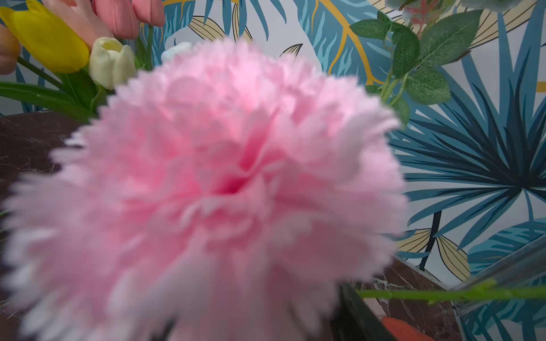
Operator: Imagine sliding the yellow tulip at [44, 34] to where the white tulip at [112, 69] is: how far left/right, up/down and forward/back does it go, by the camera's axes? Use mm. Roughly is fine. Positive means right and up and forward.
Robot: [25, -9, 30]
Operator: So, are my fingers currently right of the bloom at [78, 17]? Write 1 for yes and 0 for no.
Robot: 1
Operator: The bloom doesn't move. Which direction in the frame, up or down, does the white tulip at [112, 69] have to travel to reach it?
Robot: up
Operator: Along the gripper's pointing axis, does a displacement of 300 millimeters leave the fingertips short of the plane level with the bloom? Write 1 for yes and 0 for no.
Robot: 0
